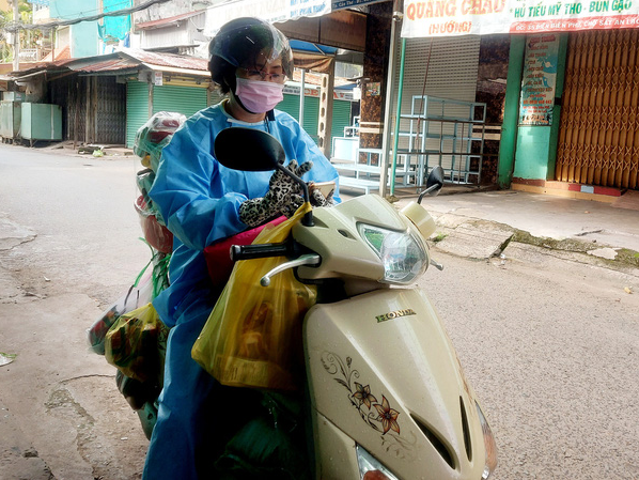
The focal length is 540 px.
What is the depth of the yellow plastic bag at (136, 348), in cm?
181.8
